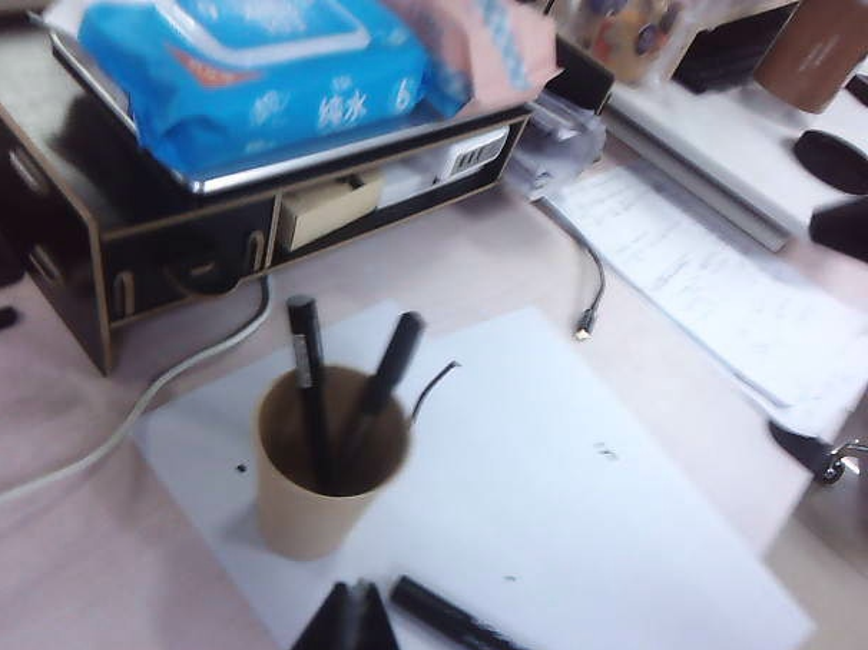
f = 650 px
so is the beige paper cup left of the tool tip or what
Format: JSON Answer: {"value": true}
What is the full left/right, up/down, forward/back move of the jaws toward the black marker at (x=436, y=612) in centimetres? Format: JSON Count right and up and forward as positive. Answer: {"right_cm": 1.5, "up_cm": -21.1, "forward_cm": 16.8}
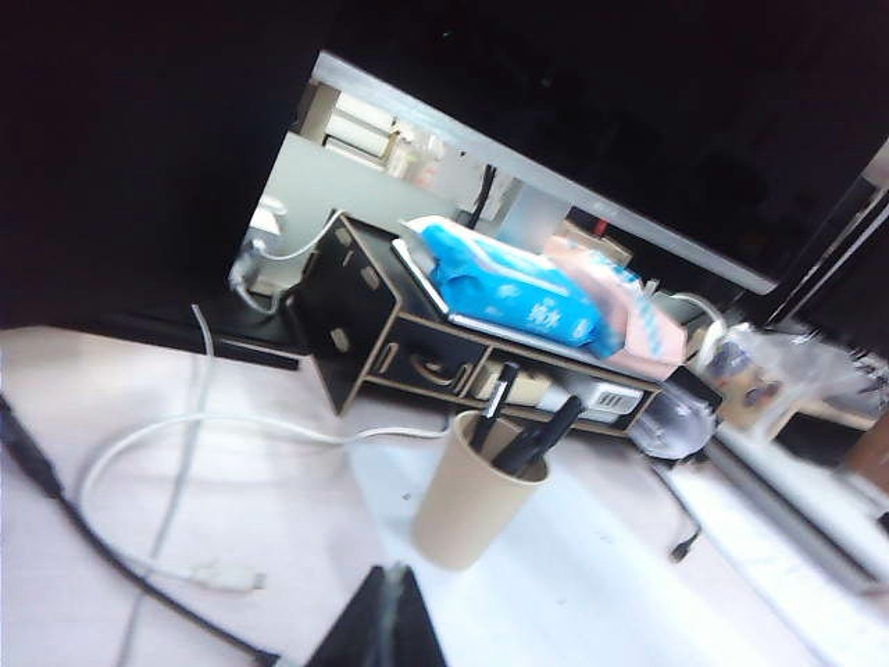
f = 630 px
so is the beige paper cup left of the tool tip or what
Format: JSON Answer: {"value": false}
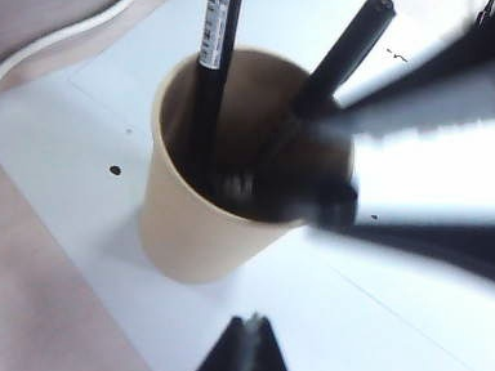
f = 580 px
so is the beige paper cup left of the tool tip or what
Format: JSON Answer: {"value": true}
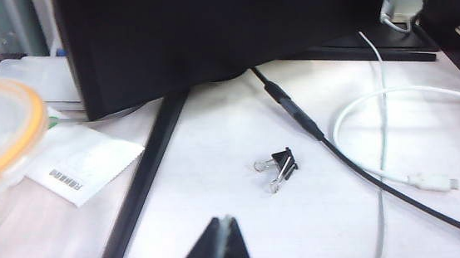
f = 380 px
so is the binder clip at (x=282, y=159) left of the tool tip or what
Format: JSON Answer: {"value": false}
